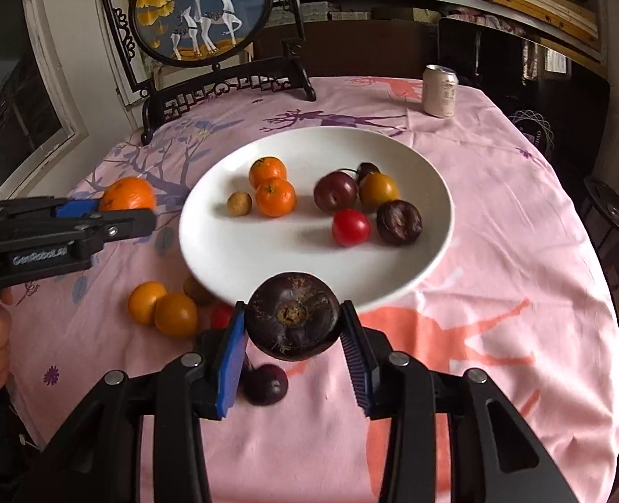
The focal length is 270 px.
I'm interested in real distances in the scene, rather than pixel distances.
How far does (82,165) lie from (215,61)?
3.398 feet

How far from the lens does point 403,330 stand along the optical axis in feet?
0.587

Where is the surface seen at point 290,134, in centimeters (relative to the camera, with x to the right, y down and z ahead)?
(-2.3, -14.5, 31.4)

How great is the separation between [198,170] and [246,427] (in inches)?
12.72

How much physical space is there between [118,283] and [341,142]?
0.302 m

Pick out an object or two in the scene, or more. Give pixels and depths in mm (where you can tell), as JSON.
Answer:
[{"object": "round table", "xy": [519, 226], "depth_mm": 217}, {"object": "dark purple fruit", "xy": [292, 315], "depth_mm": 105}, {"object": "round deer screen", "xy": [201, 7]}, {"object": "white plate", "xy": [228, 257], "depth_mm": 231}]

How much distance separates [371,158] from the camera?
292 mm

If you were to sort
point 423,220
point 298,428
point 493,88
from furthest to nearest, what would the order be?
point 493,88 → point 423,220 → point 298,428

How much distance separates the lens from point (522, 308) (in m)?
0.167

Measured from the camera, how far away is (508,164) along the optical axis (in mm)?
283

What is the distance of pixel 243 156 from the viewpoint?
30.2 cm

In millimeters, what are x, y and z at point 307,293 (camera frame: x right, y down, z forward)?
(-1, 17, 111)

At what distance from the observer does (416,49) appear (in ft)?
2.645

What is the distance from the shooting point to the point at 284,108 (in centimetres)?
46.0

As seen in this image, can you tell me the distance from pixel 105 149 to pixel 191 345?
1427 millimetres

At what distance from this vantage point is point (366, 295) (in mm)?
181

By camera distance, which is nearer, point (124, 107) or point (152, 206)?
point (152, 206)

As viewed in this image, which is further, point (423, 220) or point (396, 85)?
point (396, 85)
